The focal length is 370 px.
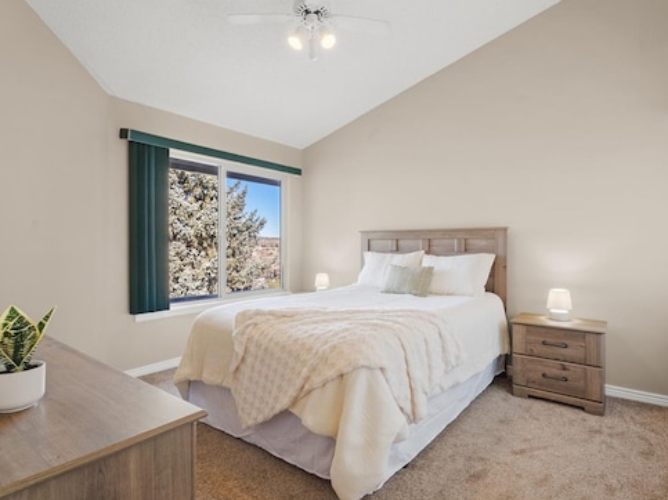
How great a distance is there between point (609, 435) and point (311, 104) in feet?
12.5

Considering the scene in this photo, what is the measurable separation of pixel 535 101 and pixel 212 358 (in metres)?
3.34

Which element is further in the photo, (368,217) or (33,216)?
(368,217)

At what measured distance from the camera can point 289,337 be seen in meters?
1.99

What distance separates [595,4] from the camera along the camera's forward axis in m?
2.89

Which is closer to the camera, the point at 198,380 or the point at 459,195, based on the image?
the point at 198,380

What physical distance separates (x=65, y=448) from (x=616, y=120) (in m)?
3.70

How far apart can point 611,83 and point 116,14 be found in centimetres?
369

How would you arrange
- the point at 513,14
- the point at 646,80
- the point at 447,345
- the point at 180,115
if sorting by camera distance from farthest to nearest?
the point at 180,115 > the point at 513,14 > the point at 646,80 > the point at 447,345

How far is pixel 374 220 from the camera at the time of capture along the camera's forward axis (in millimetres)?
4340

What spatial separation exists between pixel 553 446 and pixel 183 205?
3.73 m

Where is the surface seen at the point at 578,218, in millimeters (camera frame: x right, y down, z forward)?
(2035, -259, 2977)

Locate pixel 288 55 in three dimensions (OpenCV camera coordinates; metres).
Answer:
(-0.39, -1.70, 3.25)

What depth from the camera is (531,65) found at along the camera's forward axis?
10.5 feet

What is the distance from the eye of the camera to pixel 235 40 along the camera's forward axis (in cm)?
298

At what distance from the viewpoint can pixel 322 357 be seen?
1795 mm

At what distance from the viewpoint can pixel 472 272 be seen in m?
3.24

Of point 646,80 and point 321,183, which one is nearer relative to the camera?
point 646,80

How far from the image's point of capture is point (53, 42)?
275cm

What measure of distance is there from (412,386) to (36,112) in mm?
3096

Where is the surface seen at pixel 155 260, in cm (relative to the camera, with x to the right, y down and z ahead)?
(-164, 9, 353)

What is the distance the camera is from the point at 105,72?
10.00 feet

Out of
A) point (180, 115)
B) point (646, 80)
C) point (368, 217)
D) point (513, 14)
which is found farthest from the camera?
point (368, 217)
